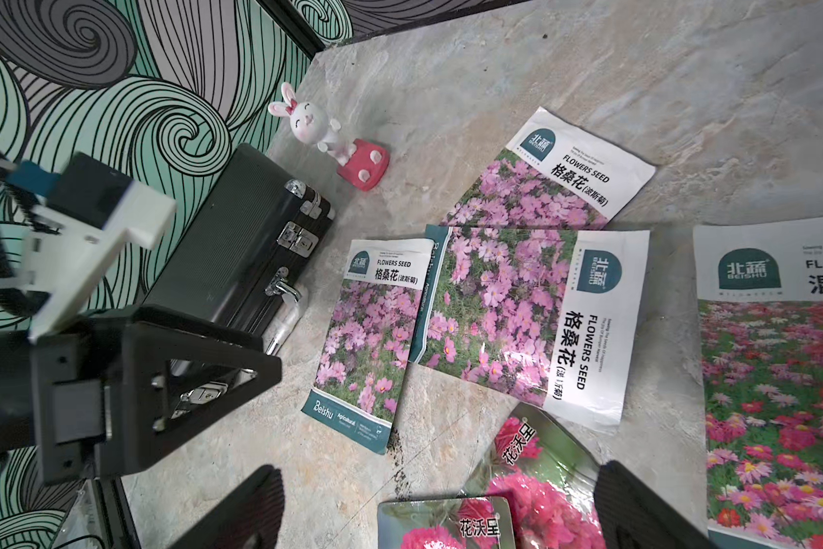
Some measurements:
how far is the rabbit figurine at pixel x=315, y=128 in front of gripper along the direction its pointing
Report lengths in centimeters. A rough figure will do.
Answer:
33 centimeters.
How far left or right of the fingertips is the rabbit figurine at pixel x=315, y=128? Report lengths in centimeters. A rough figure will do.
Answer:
13 centimeters to the left.
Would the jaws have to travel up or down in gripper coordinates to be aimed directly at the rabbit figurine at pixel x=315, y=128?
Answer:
Up.
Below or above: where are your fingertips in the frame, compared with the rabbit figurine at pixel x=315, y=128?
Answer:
Below.
